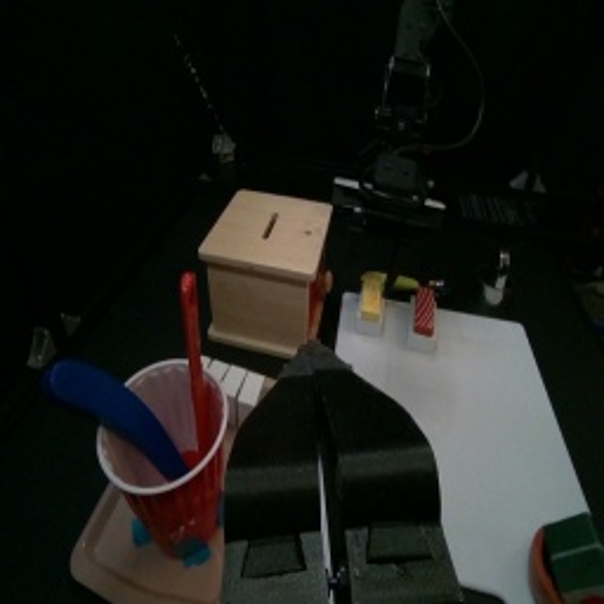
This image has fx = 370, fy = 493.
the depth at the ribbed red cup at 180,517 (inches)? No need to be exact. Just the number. 11
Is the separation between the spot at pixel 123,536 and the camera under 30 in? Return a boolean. True
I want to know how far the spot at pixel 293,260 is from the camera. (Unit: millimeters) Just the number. 454
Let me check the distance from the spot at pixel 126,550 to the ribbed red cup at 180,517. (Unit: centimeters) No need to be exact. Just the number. 10
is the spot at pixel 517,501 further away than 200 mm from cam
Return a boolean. True
